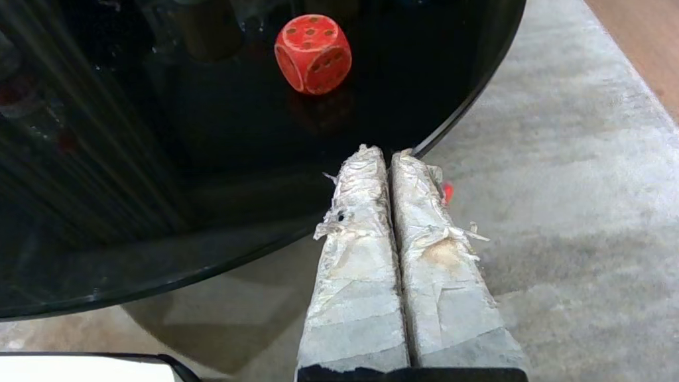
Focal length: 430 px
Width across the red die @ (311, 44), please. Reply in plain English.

Close to 6.2 centimetres.

